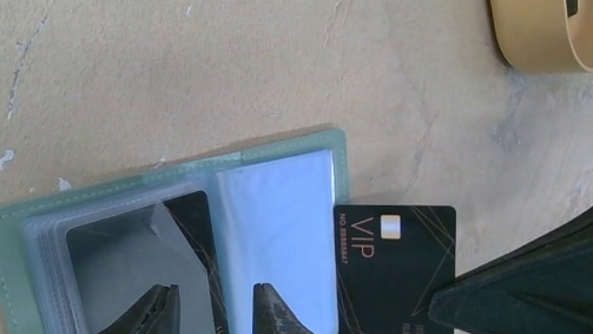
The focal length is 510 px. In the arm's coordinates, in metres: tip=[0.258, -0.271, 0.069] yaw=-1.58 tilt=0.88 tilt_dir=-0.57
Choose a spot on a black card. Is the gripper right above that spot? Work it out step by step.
Black card: at (394, 237)
Going straight down, the gripper lands at: (148, 263)
Gap right in the picture ≈ 0.108 m
Gap up in the picture ≈ 0.004 m
Picture right, in the arm's axes = (cos(yaw), sin(yaw)) = (cos(-1.58), sin(-1.58)) = (-0.009, -1.000)
Picture up, in the arm's axes = (-sin(yaw), cos(yaw)) = (1.000, -0.009)
Move = gap right × picture right + gap up × picture up = 0.108 × (-0.009, -1.000) + 0.004 × (1.000, -0.009) = (0.003, -0.108) m
Goal = tip + move = (0.258, -0.271) + (0.003, -0.108) = (0.261, -0.379) m
Distance to move = √(0.003² + (-0.108)²) = 0.108 m
Lined up (within 0.02 m)? 0.108 ≥ 0.02, so no
